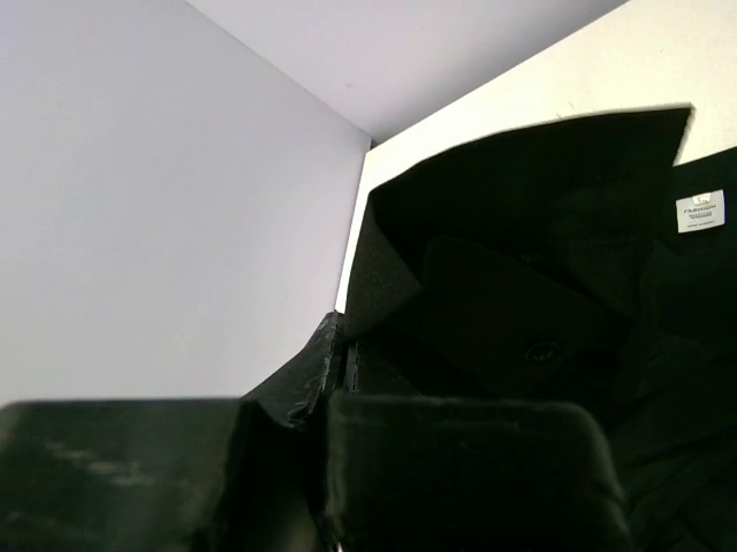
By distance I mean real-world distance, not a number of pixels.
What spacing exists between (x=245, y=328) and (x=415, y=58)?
0.459 meters

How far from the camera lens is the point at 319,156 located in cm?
75.0

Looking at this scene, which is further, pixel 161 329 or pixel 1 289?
pixel 161 329

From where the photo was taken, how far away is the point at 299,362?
103 mm

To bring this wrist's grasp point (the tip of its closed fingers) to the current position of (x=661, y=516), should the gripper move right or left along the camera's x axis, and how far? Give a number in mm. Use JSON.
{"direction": "right", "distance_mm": 201}

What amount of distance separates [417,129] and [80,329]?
0.544m

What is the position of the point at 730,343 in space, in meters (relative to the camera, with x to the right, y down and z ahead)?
(0.243, 0.042, 0.301)

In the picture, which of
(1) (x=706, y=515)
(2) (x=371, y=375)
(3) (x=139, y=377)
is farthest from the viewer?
(3) (x=139, y=377)

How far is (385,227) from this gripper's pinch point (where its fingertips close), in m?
0.043

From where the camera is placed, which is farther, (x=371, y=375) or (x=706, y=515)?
(x=706, y=515)

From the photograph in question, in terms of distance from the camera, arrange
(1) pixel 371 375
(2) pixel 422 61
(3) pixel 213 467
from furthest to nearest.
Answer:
(2) pixel 422 61, (1) pixel 371 375, (3) pixel 213 467

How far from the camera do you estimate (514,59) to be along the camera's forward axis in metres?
0.633

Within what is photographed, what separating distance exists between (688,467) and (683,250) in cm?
16.0

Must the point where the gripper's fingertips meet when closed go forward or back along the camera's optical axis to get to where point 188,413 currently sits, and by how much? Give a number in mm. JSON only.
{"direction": "back", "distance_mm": 116}

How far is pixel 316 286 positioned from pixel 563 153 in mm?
589

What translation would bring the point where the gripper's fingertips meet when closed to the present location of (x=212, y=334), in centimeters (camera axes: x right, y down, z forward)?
(-19.4, 5.2, 43.0)

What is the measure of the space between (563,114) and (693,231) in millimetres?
222

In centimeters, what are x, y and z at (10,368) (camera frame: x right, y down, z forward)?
(-35.1, 8.7, 43.9)

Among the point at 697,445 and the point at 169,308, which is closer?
the point at 697,445

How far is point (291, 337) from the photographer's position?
0.655 m

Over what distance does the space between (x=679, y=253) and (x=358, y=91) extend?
1.799ft

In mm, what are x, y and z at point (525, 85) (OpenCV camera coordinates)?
(200, -248, 572)

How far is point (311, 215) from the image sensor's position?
2.358ft

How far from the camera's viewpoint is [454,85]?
693mm

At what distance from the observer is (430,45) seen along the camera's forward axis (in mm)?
637

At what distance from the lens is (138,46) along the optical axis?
58.0 centimetres

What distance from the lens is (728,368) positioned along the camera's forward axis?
29.6 centimetres
